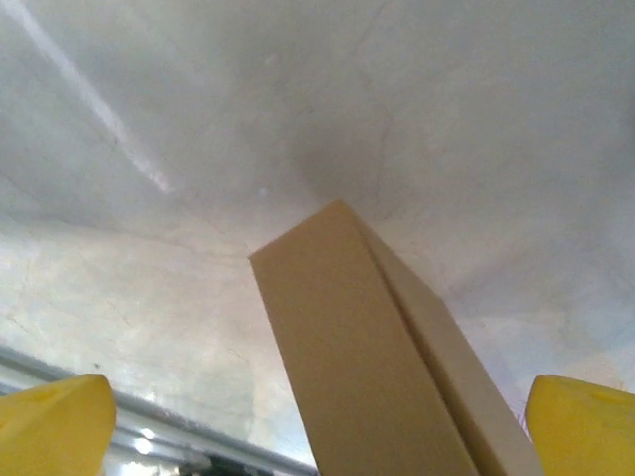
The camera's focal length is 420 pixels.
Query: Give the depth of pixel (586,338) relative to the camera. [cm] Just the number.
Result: 47.3
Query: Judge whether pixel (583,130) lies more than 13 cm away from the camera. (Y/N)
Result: Y
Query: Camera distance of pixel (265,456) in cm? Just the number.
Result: 55.4
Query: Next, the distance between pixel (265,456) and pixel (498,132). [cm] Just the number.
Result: 52.1
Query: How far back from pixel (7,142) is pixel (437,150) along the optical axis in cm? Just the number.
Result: 4.9
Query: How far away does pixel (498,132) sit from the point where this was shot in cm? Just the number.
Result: 18.9
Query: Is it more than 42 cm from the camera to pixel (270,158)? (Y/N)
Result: N
